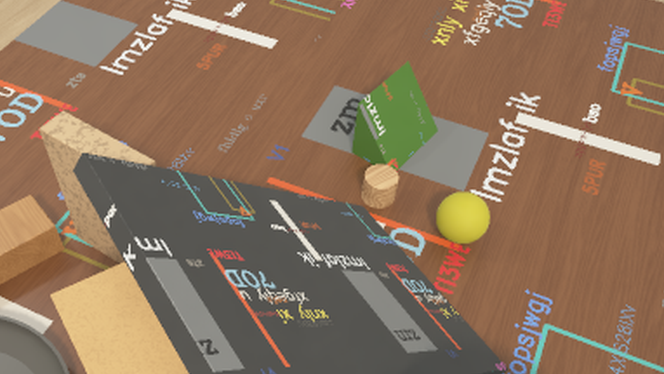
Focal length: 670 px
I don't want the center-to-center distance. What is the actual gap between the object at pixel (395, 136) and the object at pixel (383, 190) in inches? 0.6
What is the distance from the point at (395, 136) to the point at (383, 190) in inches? 2.6
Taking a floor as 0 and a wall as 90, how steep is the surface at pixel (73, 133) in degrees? 0
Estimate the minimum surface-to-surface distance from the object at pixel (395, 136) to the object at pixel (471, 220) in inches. 2.4
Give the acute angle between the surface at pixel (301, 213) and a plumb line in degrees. 52
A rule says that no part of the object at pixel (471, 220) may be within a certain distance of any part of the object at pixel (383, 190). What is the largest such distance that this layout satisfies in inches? 1.5
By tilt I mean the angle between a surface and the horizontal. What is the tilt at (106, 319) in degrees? 0
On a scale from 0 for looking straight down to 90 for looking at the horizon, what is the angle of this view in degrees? 43
